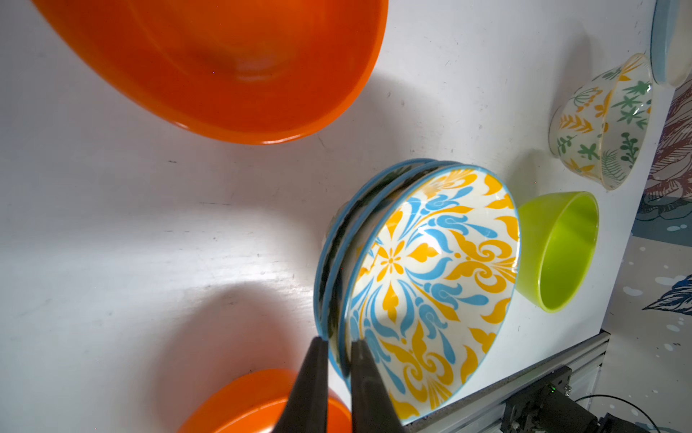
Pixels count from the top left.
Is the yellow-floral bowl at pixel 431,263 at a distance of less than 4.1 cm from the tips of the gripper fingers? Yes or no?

No.

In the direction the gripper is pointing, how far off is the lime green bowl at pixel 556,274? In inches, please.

About 5.7 in.

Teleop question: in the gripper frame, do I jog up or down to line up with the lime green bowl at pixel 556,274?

It's down.

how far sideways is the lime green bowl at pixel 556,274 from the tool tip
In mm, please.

It comes to 233 mm to the right.

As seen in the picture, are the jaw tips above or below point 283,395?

The jaw tips appear above point 283,395 in the picture.

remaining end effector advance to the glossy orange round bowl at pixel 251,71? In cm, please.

7.4 cm along the approach axis.

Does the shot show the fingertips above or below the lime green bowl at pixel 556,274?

The fingertips appear below the lime green bowl at pixel 556,274 in the shot.

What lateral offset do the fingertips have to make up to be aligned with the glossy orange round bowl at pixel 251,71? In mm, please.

45 mm to the left, roughly.

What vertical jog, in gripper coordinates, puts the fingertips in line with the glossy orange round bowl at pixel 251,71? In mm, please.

You'd move 92 mm up.

